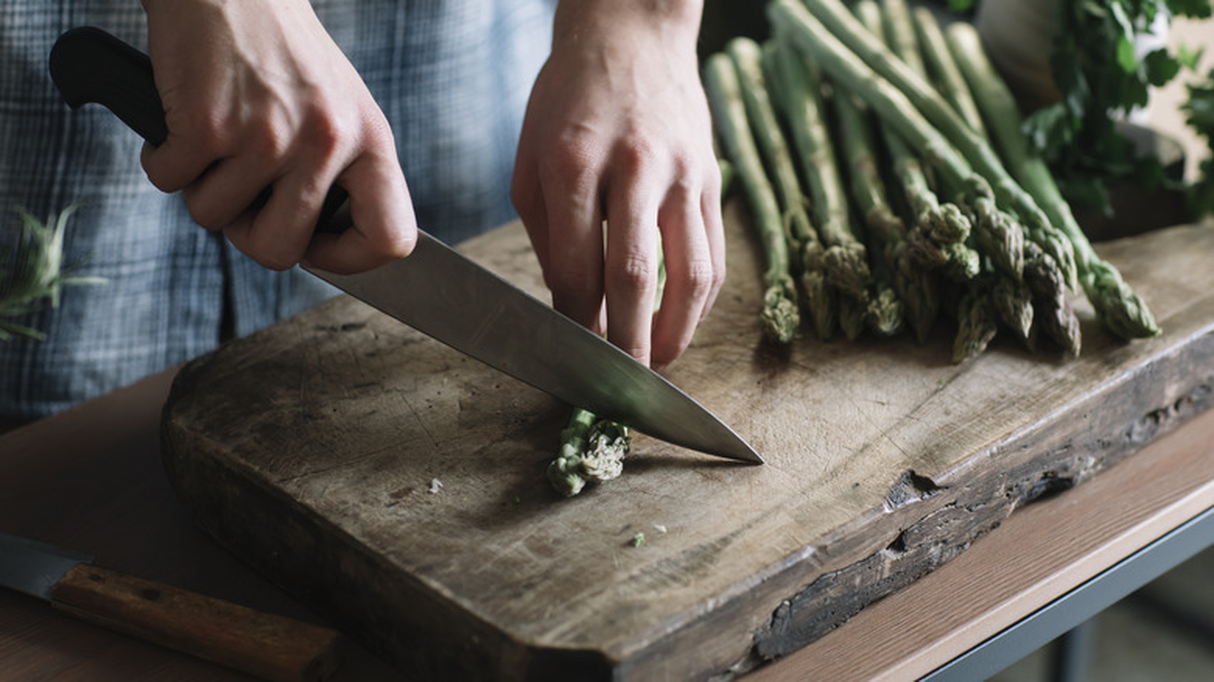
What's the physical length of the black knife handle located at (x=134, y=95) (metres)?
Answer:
0.120m
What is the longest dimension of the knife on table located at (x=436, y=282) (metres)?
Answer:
0.303m
